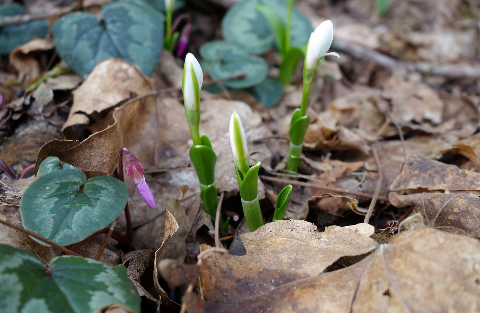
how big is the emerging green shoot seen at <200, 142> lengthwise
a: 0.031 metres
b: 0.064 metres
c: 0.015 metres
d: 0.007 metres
b
